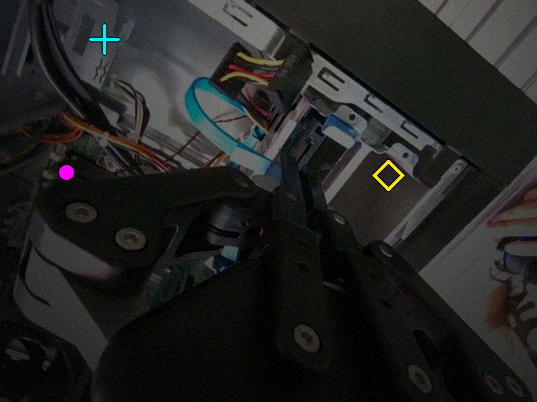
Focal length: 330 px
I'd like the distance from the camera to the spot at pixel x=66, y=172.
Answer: 12.3 inches
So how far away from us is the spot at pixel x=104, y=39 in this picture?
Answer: 9.1 inches
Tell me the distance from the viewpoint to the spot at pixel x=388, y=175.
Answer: 9.7 inches
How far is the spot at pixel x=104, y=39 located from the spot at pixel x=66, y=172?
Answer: 5.6 inches
